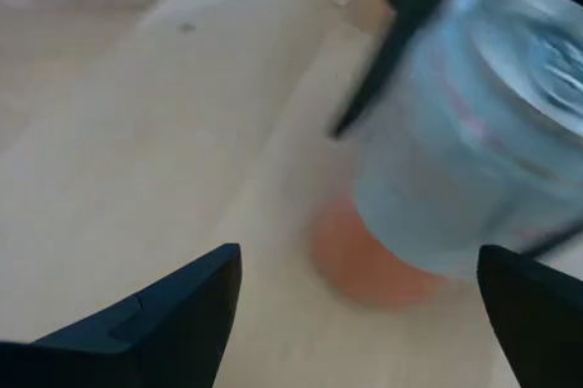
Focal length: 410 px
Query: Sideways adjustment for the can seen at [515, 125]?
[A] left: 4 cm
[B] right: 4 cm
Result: B
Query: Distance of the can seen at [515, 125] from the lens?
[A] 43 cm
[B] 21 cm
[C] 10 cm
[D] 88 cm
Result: C
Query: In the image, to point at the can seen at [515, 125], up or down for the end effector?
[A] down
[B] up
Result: B
